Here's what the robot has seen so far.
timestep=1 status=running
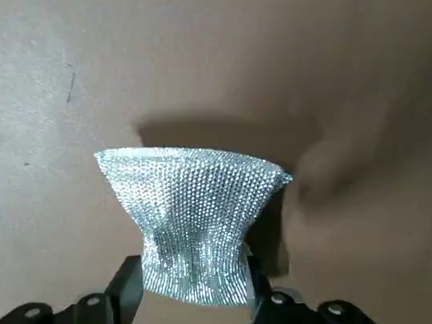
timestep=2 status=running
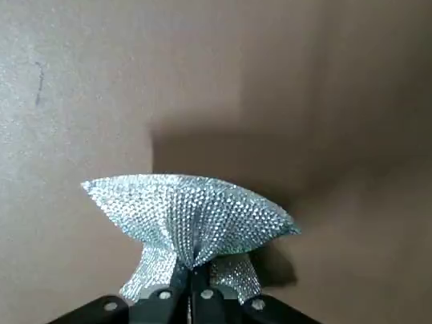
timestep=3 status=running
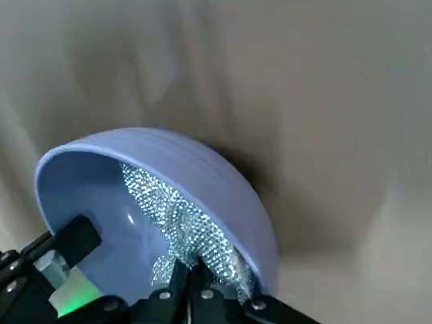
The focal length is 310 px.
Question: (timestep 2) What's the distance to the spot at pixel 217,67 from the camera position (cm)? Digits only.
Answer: 12.3

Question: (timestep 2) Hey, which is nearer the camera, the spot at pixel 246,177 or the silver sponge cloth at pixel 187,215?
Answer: silver sponge cloth at pixel 187,215

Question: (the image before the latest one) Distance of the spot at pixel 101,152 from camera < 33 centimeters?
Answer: Yes

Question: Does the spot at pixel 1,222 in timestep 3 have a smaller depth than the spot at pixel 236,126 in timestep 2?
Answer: No

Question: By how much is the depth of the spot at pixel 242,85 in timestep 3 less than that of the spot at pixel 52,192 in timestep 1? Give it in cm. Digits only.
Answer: 4.6

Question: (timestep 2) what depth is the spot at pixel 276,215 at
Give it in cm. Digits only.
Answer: 12.8

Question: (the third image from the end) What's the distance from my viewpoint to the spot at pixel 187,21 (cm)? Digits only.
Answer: 12.7

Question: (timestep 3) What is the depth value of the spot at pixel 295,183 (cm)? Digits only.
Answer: 15.2

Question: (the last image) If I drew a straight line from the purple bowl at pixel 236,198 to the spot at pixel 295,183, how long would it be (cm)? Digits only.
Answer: 4.8

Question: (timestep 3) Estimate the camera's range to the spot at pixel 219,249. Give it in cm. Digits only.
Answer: 12.8

